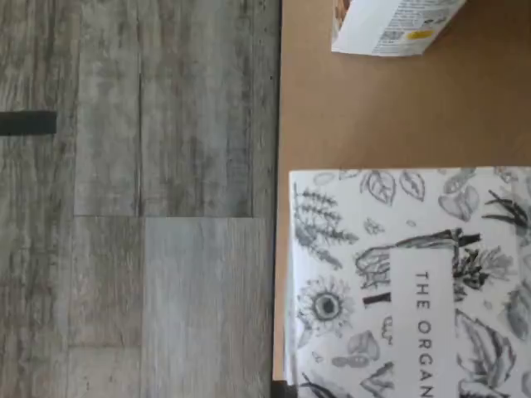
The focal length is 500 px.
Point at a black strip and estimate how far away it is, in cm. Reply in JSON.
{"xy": [25, 122], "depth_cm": 38.6}
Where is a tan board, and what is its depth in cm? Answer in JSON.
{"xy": [449, 107], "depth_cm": 31.8}
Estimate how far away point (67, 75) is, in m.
0.390
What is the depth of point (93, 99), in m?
0.388
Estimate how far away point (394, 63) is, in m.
0.320
